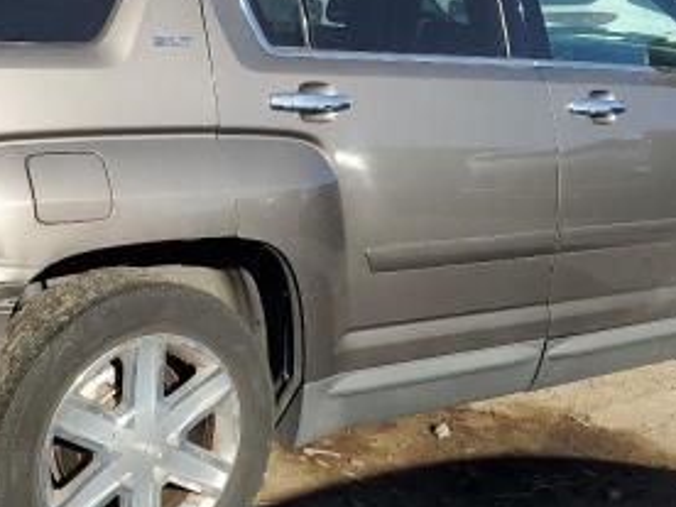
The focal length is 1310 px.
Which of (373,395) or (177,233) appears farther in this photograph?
(373,395)

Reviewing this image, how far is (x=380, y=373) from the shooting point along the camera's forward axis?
371cm

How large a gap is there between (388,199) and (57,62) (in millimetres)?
1016

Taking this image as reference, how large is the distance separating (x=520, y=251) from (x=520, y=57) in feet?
1.90

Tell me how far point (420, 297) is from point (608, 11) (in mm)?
1343

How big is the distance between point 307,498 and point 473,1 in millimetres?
1563

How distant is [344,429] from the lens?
407 centimetres

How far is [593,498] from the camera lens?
165 inches

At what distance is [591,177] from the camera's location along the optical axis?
4049 millimetres

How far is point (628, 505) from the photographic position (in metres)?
4.16

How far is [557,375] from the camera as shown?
426 cm

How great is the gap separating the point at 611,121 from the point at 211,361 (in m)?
1.57

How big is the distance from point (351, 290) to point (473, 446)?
118 centimetres

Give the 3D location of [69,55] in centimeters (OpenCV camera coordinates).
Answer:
(-62, -46, 296)

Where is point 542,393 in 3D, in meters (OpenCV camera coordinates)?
(0.77, 0.53, 5.09)

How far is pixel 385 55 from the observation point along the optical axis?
363 cm

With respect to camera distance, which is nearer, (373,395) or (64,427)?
(64,427)

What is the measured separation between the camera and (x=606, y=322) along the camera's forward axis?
4.30 metres

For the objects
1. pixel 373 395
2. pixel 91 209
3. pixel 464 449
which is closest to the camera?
pixel 91 209

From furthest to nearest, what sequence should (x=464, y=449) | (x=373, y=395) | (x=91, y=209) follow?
(x=464, y=449)
(x=373, y=395)
(x=91, y=209)

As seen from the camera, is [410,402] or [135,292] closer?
[135,292]

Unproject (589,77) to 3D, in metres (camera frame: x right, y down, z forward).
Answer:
(0.77, -0.54, 4.11)

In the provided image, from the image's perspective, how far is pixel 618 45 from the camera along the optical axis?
434cm
